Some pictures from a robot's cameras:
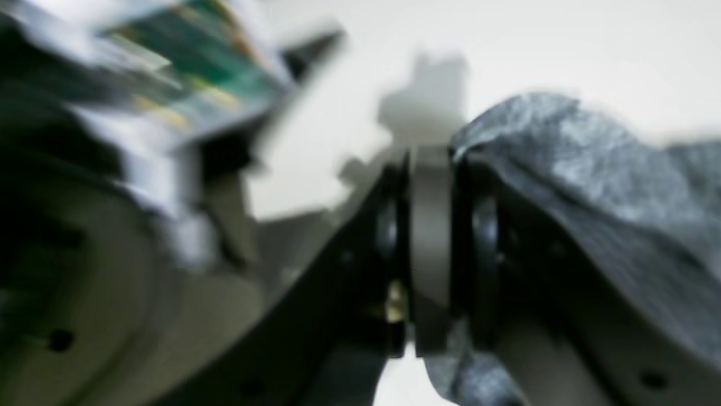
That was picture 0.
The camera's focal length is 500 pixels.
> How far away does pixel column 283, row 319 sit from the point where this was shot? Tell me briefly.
Roughly 7.2 centimeters from the viewpoint.
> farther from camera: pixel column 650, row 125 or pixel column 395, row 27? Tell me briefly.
Pixel column 395, row 27 is farther.
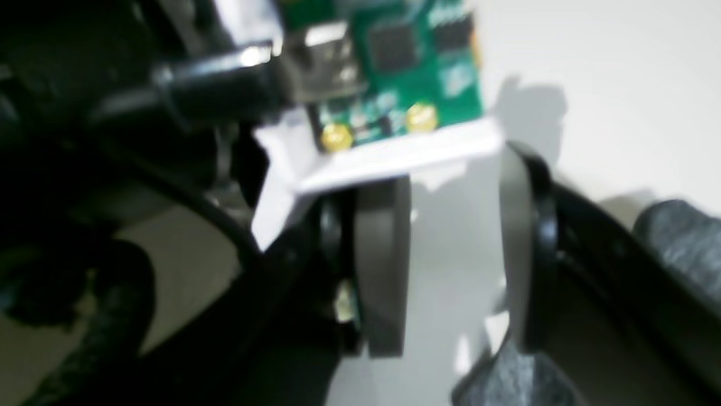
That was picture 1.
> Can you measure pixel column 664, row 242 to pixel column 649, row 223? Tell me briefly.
The distance is about 1.0 centimeters.
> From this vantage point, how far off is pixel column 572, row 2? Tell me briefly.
About 29.2 centimeters from the camera.
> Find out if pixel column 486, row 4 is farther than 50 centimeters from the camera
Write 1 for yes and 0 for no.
0
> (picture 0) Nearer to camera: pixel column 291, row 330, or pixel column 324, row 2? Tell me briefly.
The nearer one is pixel column 291, row 330.
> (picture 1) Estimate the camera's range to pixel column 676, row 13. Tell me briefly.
It's about 25.1 centimeters away.
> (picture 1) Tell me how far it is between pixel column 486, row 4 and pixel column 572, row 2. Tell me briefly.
Around 6.0 centimeters, point to point.
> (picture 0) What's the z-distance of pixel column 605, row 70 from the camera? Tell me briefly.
The camera is 24.2 centimeters from pixel column 605, row 70.
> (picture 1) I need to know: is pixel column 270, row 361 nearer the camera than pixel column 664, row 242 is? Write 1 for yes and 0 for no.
1
